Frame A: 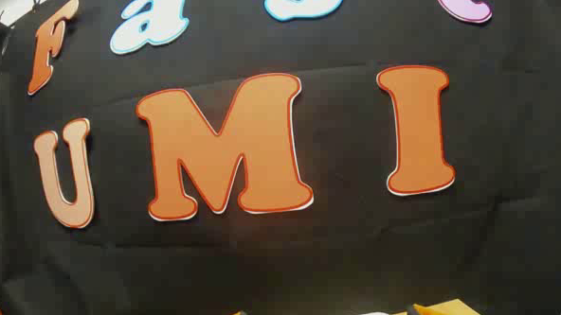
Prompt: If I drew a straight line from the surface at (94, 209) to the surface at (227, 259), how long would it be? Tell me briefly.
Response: Just about 16.0 inches.

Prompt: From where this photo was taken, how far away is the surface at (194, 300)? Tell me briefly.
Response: Maybe 26.7 inches.

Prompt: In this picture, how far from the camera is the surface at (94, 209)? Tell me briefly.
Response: Maybe 27.9 inches.

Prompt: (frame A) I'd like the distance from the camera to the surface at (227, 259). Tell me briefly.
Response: About 26.4 inches from the camera.

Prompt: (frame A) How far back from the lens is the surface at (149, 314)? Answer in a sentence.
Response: I'd estimate 27.3 inches.

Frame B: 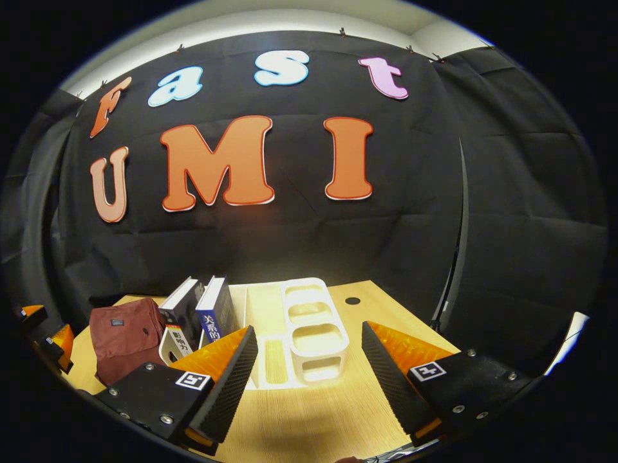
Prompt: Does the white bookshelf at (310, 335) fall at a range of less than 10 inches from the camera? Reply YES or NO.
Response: NO

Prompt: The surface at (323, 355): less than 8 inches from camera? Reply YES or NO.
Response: NO

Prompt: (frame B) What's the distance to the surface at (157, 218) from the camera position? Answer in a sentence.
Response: That's 20.6 inches.

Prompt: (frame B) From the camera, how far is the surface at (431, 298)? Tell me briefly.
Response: About 30.5 inches from the camera.

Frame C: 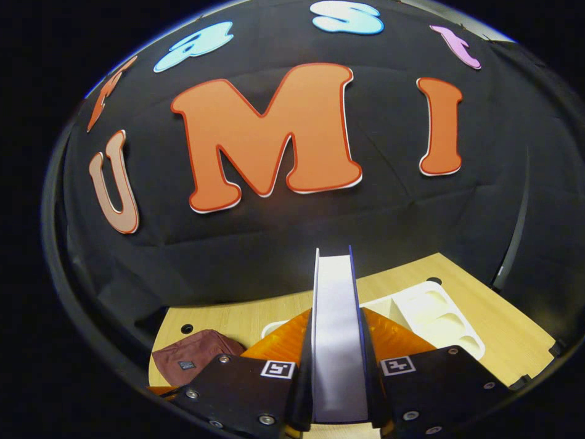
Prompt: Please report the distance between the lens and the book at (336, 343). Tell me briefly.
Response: 3.7 inches.

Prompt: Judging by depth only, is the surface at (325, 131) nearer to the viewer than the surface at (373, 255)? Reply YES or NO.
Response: YES

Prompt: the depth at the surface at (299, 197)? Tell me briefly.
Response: 15.4 inches or so.

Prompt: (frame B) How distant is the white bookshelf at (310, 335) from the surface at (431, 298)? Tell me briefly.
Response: Roughly 28.4 inches.

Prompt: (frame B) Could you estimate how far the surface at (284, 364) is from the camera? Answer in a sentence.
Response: I'd say 14.1 inches.

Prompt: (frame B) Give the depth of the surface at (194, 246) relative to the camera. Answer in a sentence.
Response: The surface at (194, 246) sits about 22.7 inches away.

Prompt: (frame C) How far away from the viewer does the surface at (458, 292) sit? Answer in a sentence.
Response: It's roughly 15.1 inches from the lens.

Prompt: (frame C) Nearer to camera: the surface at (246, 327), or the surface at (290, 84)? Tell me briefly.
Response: The surface at (290, 84), it seems.

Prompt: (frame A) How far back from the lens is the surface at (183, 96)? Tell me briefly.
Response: Estimated at 27.1 inches.

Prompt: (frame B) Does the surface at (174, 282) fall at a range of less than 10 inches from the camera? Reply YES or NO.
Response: NO

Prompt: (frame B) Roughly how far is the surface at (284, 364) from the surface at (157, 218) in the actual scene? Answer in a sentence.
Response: They're about 23.5 inches apart.

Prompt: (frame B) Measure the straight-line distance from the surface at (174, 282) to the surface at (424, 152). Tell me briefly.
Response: About 41.7 inches.

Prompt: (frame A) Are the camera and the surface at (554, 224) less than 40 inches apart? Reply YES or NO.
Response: YES

